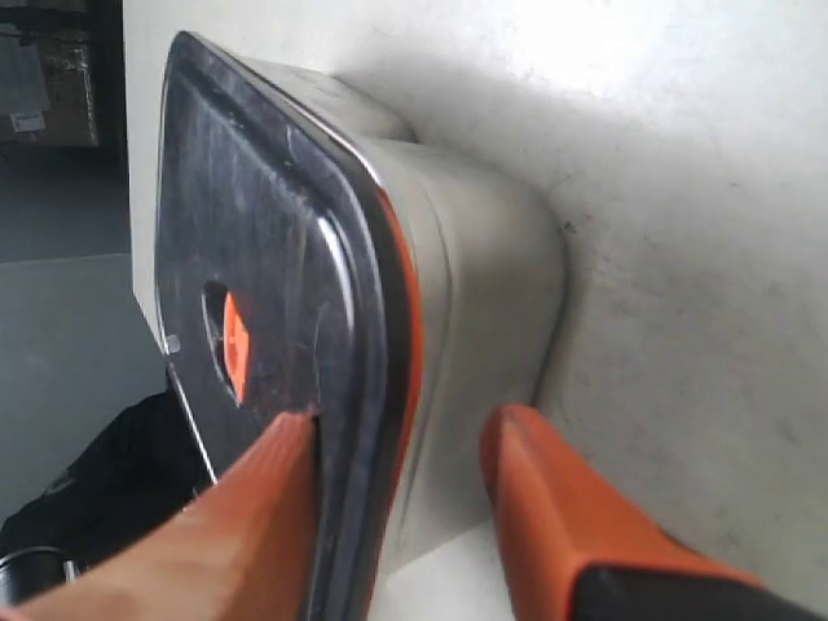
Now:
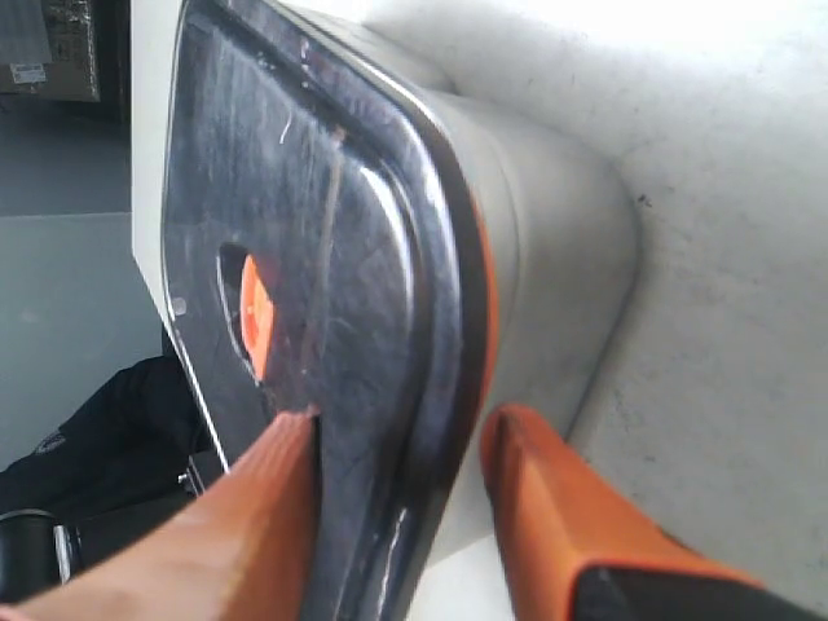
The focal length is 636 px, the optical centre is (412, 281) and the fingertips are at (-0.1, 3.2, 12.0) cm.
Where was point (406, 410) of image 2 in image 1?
[351, 419]
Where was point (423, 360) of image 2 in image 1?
[361, 374]
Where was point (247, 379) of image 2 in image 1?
[230, 403]
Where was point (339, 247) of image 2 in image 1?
[297, 282]
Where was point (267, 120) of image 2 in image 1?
[237, 173]
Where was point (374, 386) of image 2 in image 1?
[325, 399]
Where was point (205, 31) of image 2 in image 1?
[186, 91]
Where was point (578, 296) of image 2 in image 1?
[510, 313]
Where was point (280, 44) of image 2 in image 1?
[245, 106]
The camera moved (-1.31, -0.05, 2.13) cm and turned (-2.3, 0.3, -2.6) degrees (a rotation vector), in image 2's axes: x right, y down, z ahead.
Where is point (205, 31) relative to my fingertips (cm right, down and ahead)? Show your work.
Match in image 1: (186, 91)
Lens distortion: small
Corrected for the turn = (186, 91) rotated by (2.3, -0.3, 2.6) degrees = (189, 52)
Shift in y = 52 − 31 = 21 px
Pixels from centre = 52 − 281 = -229 px
Depth = (focal length × move down − pixels from centre × move ahead) ÷ shift = (636 × (-0.05) − (-229) × 2.13) ÷ 21 = (-31.8 − (-487.77)) ÷ 21 = 455.97 ÷ 21 = 21.7 cm
Right of the camera = (x − centre x) × depth ÷ focal length = (205 − 412) × 21.7 ÷ 636 = -7.1 cm
Down from the camera = (y − centre y) × depth ÷ focal length = (31 − 281) × 21.7 ÷ 636 = -8.5 cm
Offset = (right, down, depth) − fingertips = (-7.1, -8.5, 21.7) − (-0.1, 3.2, 12.0) = (-7.0, -11.7, 9.7) cm
Between the fingers? no
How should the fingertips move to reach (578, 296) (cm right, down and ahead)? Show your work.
Match in image 1: (510, 313)
Lens distortion: small
Corrected for the turn = (510, 313) rotated by (2.3, -0.3, 2.6) degrees = (505, 292)
Shift in x = 505 − 578 = -73 px
Pixels from centre = 505 − 412 = 93 px
Depth = (focal length × move right − pixels from centre × move ahead) ÷ shift = (636 × (-1.31) − 93 × 2.13) ÷ (-73) = (-833.16 − 198.09) ÷ (-73) = -1031.25 ÷ (-73) = 14.1 cm
Right of the camera = (x − centre x) × depth ÷ focal length = (578 − 412) × 14.1 ÷ 636 = 3.7 cm
Down from the camera = (y − centre y) × depth ÷ focal length = (296 − 281) × 14.1 ÷ 636 = 0.3 cm
Offset = (right, down, depth) − fingertips = (3.7, 0.3, 14.1) − (-0.1, 3.2, 12.0) = (3.8, -2.9, 2.1) cm
Between the fingers? no
